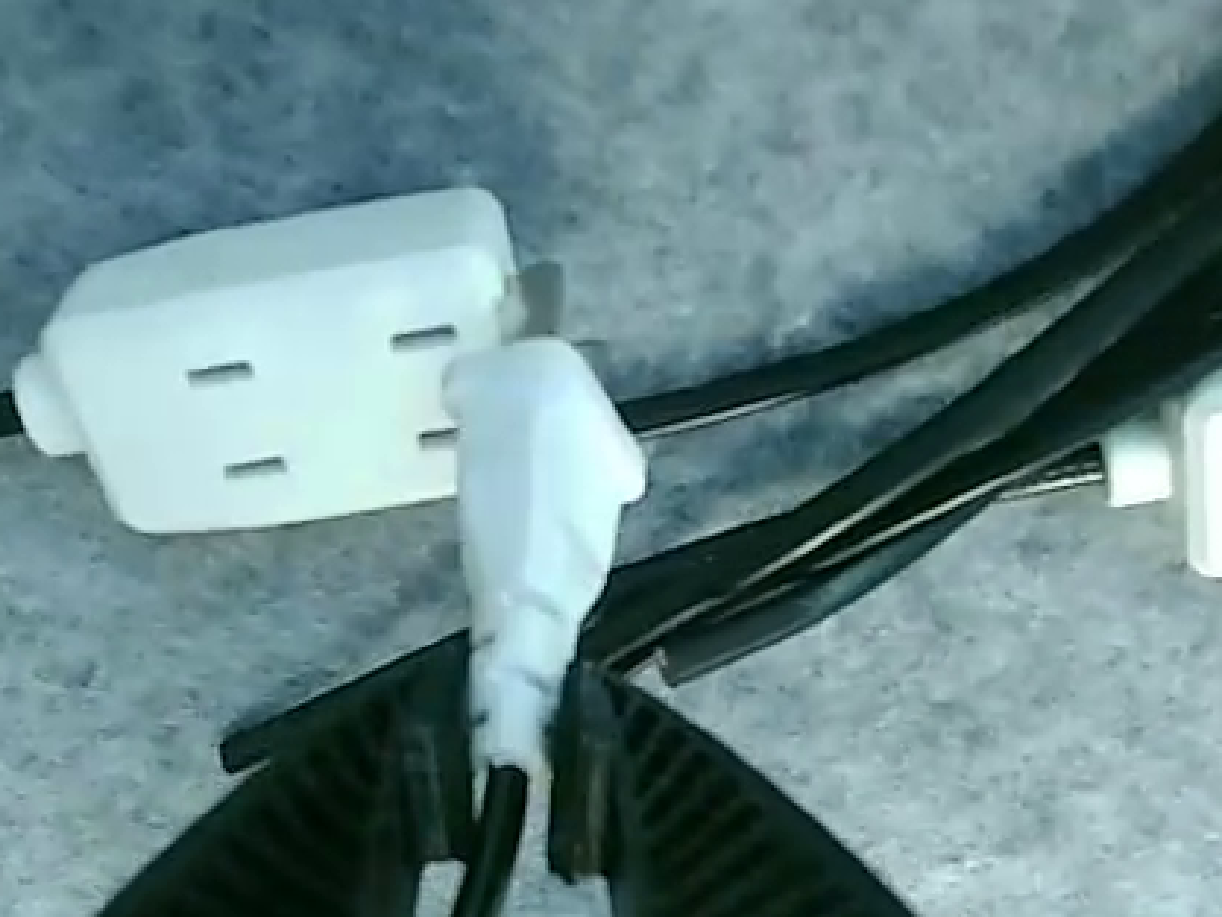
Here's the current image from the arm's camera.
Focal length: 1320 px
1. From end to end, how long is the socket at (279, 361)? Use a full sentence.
The length of the socket at (279, 361) is about 58 millimeters.
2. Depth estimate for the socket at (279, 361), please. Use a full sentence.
The estimated depth of the socket at (279, 361) from the camera is 142 millimeters.
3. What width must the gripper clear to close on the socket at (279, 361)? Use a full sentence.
The socket at (279, 361) measures 34 millimeters across.
